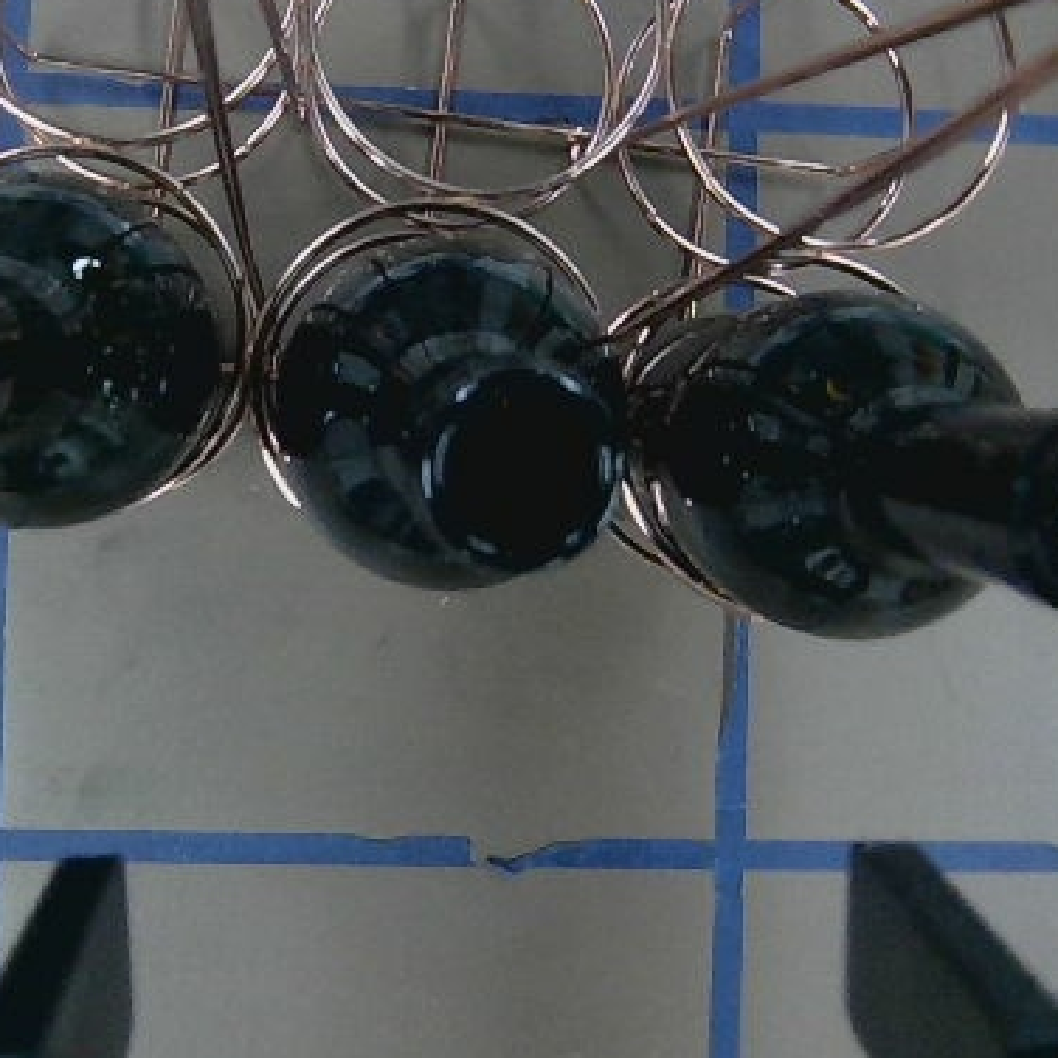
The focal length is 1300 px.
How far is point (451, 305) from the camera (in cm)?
24.9
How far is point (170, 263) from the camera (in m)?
0.258
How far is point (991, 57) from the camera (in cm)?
42.9
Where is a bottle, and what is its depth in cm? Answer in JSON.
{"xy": [848, 462], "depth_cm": 23.6}
